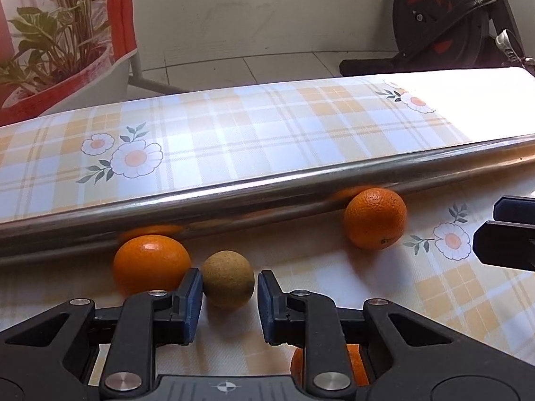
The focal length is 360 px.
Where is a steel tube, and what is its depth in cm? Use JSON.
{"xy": [282, 196], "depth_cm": 19.5}
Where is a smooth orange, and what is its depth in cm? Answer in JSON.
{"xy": [148, 263], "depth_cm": 16.0}
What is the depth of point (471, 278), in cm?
17.9
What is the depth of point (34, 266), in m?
0.187
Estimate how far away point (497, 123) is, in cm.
28.8
